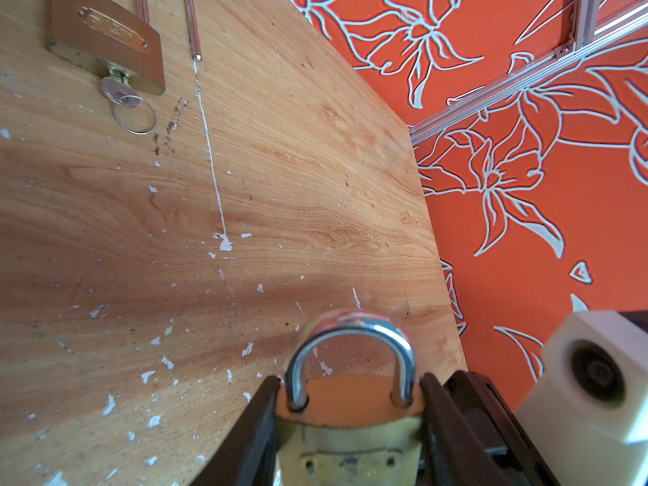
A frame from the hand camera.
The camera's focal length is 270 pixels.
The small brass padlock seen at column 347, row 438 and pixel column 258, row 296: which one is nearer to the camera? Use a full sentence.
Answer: Depth-wise, of the small brass padlock seen at column 347, row 438 and pixel column 258, row 296, the nearer is the small brass padlock seen at column 347, row 438.
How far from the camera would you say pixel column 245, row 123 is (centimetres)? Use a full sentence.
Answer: The z-distance from the camera to pixel column 245, row 123 is 26.9 cm.
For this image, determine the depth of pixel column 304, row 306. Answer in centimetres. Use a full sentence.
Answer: Pixel column 304, row 306 sits 26.7 cm from the camera.
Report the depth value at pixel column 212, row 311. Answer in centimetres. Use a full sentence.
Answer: The range from the camera to pixel column 212, row 311 is 20.0 cm.
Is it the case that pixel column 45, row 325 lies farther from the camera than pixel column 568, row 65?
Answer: no
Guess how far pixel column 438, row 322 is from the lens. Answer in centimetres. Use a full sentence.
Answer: In camera coordinates, pixel column 438, row 322 has a depth of 51.8 cm.
